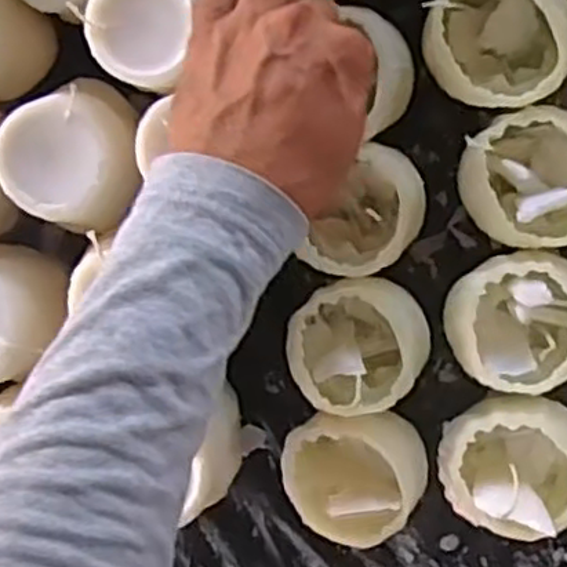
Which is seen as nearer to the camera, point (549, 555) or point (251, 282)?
point (251, 282)

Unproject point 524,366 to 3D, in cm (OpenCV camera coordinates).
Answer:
(12.6, 4.3, 45.8)

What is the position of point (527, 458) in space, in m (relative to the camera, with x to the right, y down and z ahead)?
(0.130, 0.093, 0.471)

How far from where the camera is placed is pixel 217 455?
1.524ft

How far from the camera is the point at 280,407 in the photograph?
54.8cm

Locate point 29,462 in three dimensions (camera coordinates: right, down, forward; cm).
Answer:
(-8.7, 6.1, 29.7)

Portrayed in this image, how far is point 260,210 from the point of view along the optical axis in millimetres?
336

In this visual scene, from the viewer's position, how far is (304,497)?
476 millimetres

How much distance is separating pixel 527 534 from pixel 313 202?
0.220 m

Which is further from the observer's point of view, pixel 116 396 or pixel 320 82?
pixel 320 82

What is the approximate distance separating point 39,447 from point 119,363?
0.129ft

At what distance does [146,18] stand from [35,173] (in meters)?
0.096

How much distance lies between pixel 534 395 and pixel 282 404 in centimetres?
16.0

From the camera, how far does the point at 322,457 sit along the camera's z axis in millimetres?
497

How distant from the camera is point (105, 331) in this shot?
0.316 meters

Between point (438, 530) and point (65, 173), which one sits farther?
point (438, 530)

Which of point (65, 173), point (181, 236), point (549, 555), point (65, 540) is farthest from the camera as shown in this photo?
point (549, 555)

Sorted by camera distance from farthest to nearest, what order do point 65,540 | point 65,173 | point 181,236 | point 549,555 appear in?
point 549,555
point 65,173
point 181,236
point 65,540

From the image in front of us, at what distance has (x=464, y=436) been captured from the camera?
1.518 ft

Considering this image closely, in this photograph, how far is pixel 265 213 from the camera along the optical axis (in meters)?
0.337

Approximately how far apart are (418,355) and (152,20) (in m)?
0.222

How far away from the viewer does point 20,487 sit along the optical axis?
0.293 metres

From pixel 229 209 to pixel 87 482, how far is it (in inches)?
4.43
